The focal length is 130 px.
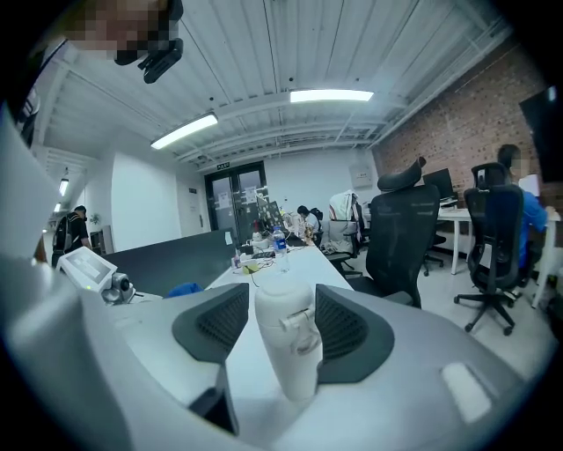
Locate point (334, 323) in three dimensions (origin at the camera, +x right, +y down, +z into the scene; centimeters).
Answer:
(3.4, 6.7, 7.0)

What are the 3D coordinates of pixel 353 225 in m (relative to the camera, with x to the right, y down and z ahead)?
(0.894, 0.067, 1.545)

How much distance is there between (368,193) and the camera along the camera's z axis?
3.037 m

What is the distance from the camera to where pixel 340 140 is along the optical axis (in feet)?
9.180

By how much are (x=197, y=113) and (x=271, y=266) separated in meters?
2.449

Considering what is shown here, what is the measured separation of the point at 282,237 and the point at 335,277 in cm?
29.3

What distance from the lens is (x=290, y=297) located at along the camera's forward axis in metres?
0.101

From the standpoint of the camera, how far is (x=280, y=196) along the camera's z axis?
3375 millimetres

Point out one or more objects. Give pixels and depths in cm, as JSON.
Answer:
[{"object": "container", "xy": [286, 340], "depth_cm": 9.0}]

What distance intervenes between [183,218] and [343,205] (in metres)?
3.123

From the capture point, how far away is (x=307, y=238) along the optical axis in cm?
110.7

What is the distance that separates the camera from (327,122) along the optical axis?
7.115ft

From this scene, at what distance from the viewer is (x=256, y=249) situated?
0.986 m

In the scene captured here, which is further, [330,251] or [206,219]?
[206,219]

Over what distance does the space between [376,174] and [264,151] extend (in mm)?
2909

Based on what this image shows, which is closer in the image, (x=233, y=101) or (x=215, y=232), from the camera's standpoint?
(x=215, y=232)

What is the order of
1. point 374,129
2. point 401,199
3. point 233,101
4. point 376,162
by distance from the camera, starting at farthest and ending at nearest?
point 376,162 → point 374,129 → point 233,101 → point 401,199

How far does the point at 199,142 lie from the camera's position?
228.9cm
